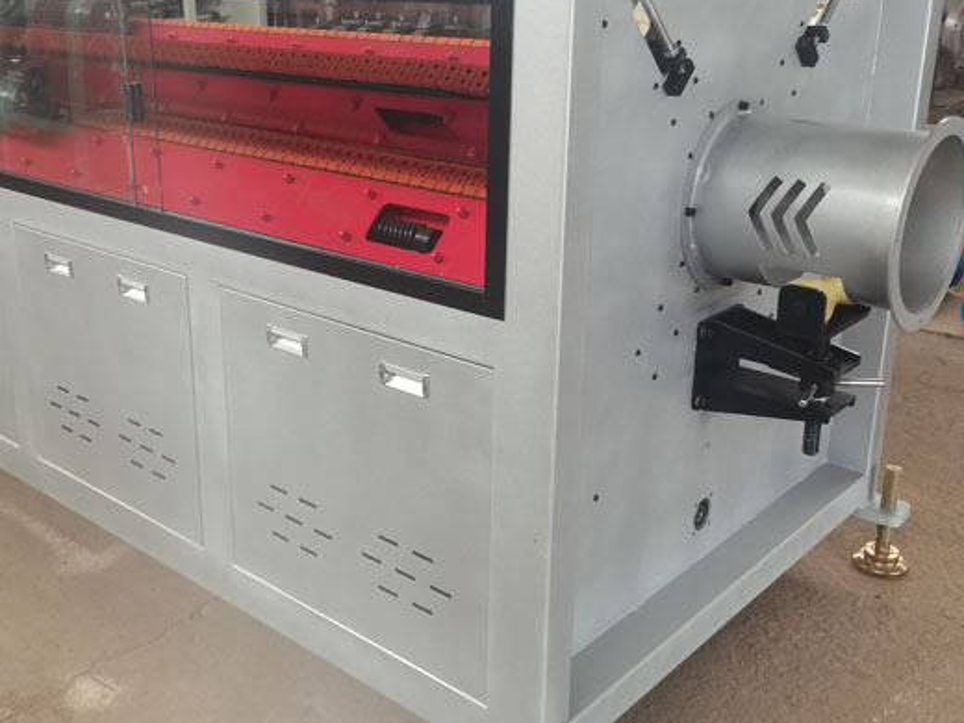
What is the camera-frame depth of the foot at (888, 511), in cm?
284.5
